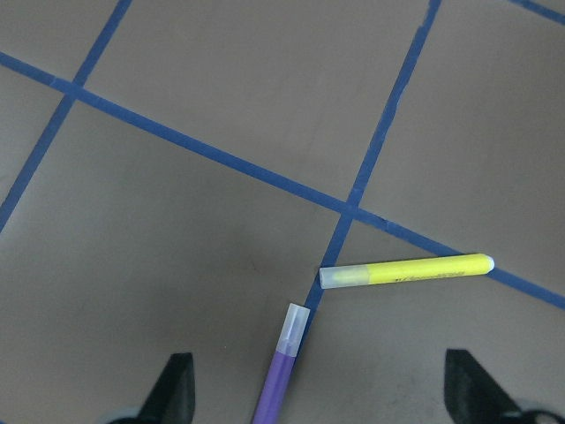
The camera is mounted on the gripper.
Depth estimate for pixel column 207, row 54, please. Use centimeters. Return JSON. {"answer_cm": 34}
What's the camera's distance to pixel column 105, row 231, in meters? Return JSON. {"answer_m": 0.31}
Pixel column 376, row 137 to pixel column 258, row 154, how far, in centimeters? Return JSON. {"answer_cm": 10}
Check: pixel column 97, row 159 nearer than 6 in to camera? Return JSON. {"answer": false}
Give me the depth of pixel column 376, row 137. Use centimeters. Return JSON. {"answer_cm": 34}
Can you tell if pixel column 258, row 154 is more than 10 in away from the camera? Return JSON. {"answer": true}
